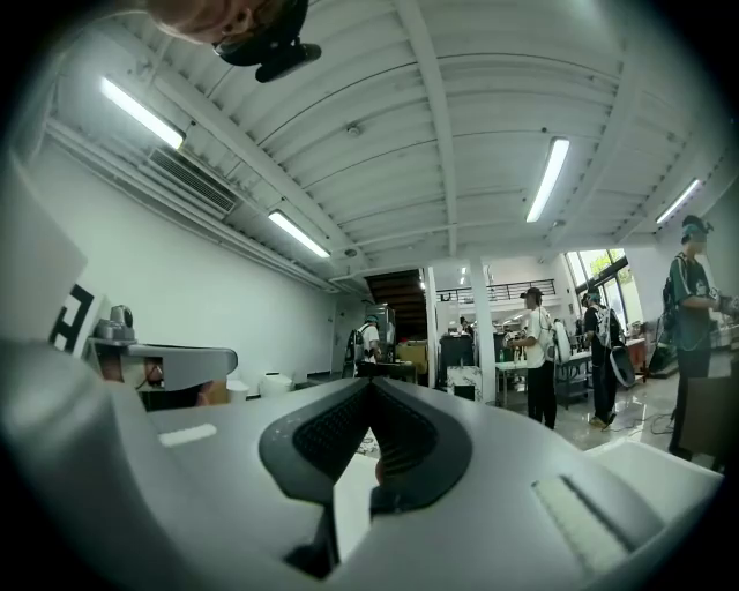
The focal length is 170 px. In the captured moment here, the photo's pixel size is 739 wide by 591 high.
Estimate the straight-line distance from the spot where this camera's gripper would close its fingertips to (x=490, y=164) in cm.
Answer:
223.4

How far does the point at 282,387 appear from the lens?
2.364 meters

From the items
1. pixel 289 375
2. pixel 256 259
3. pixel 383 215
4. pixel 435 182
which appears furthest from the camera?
pixel 289 375

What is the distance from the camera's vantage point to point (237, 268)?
7.977ft

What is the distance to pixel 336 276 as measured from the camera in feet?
13.139

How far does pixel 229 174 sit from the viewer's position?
143.9cm

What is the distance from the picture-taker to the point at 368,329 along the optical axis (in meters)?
2.408

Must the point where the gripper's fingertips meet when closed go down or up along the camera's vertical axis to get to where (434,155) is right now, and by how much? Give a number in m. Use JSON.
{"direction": "up", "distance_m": 1.396}

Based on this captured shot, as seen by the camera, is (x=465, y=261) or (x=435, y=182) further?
(x=465, y=261)

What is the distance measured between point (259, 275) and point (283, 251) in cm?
65.7

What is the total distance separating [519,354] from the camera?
2.137 metres

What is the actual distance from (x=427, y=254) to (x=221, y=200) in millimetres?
3215

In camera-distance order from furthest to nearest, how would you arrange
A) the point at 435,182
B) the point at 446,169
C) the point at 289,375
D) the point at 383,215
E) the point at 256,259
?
the point at 289,375
the point at 256,259
the point at 383,215
the point at 435,182
the point at 446,169

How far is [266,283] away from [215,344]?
4.533ft

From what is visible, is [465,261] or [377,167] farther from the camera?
[465,261]

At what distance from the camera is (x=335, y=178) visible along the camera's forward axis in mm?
1697

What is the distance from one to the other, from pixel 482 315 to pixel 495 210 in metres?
1.571

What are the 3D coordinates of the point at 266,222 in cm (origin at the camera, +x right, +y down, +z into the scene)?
(-161.8, -108.1, 231.5)

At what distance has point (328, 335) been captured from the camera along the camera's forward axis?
4472 mm

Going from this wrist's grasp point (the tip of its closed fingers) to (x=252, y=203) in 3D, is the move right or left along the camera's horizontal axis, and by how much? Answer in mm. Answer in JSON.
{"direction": "left", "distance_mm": 1439}

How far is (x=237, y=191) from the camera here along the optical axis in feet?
4.960

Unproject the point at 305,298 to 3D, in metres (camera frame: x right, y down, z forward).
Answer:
(-1.537, 0.130, 3.865)

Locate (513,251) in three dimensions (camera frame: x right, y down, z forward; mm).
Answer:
(2457, -727, 2496)

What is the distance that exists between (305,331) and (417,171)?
11.893 ft

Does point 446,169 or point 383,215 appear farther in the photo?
point 383,215

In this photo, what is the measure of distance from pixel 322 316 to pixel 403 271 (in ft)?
7.584

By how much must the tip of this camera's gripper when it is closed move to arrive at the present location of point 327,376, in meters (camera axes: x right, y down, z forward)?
(-1.096, 2.031, 3.880)
